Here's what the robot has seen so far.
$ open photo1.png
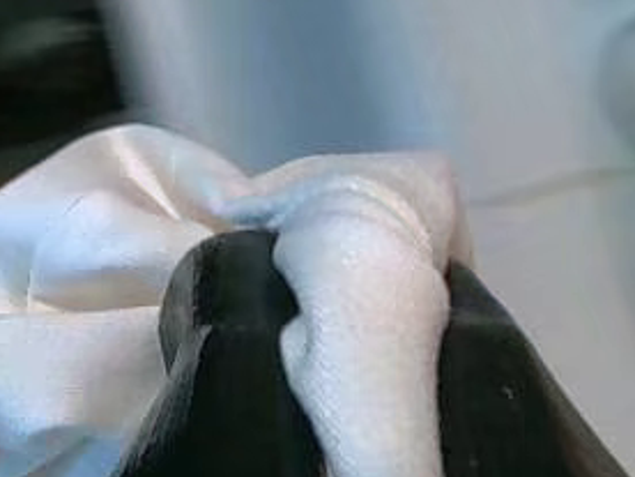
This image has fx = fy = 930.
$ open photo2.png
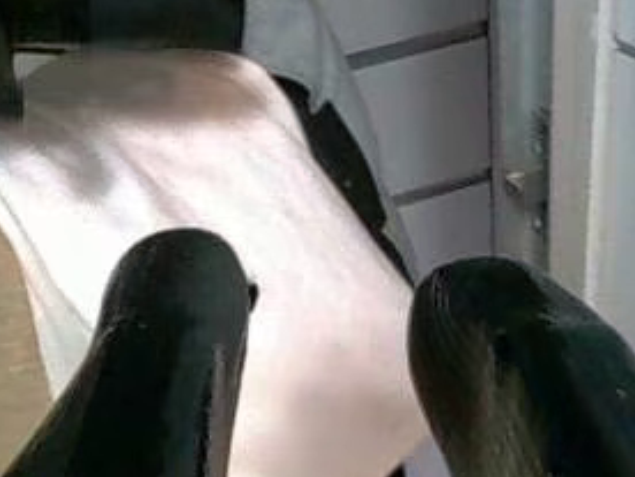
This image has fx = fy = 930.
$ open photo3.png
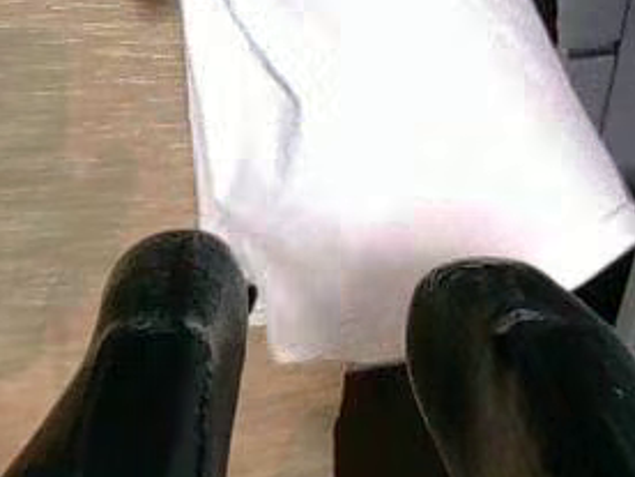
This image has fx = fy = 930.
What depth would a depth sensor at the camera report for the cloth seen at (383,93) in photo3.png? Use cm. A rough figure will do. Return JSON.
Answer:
{"estimate_cm": 35}
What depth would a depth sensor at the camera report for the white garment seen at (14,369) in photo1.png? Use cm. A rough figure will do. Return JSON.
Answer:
{"estimate_cm": 10}
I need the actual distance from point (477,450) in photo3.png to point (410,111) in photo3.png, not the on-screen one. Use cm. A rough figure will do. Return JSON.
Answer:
{"estimate_cm": 27}
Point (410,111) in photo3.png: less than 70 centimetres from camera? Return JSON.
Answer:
{"estimate": true}
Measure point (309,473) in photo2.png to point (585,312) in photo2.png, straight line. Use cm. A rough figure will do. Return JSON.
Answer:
{"estimate_cm": 30}
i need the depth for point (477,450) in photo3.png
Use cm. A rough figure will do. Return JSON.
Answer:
{"estimate_cm": 8}
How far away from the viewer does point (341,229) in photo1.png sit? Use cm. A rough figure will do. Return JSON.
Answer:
{"estimate_cm": 8}
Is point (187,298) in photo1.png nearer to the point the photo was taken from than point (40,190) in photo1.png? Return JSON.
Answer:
{"estimate": true}
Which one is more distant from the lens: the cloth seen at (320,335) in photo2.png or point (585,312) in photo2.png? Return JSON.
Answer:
{"estimate": "cloth seen at (320,335) in photo2.png"}
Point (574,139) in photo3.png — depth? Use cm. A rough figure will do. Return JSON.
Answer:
{"estimate_cm": 36}
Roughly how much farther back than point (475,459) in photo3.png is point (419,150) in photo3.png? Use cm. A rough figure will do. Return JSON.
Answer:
{"estimate_cm": 27}
